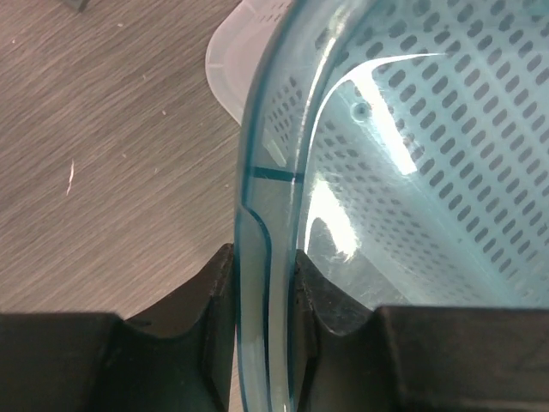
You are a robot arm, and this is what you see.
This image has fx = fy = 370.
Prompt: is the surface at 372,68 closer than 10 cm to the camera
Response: no

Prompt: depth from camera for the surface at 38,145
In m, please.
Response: I'd say 0.257 m.

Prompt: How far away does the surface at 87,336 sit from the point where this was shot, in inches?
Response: Looks like 1.4 in.

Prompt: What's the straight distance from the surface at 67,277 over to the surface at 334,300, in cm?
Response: It comes to 26.5 cm.

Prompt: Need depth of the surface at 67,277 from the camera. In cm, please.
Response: The camera is 28.4 cm from the surface at 67,277.

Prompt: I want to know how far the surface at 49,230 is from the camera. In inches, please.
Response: 10.7 in from the camera.

